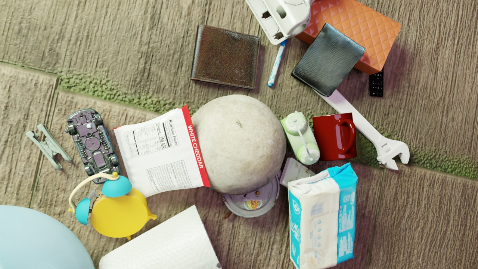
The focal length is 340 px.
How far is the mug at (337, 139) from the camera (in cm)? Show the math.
Opposite edges: (335, 114), (335, 160)
Physical span ~ 8.5 cm
Span in pixels = 160 - 114 = 46 px
Depth = focal length * physical span / span in pixels = 340 * 8.5 / 46 = 62.8 cm
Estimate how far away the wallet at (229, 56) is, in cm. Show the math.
Opposite edges: (194, 52), (258, 61)
Physical span ~ 11.6 cm
Span in pixels = sqrt((258 - 194)**2 + (61 - 52)**2) = 65 px
Depth = focal length * physical span / span in pixels = 340 * 11.6 / 65 = 60.7 cm
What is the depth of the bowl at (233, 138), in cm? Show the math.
Opposite edges: (228, 95), (256, 190)
Physical span ~ 16.2 cm
Span in pixels = sqrt((256 - 228)**2 + (190 - 95)**2) = 99 px
Depth = focal length * physical span / span in pixels = 340 * 16.2 / 99 = 55.6 cm
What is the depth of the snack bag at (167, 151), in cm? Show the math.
Opposite edges: (170, 110), (194, 188)
Physical span ~ 13.0 cm
Span in pixels = sqrt((194 - 170)**2 + (188 - 110)**2) = 82 px
Depth = focal length * physical span / span in pixels = 340 * 13.0 / 82 = 53.9 cm
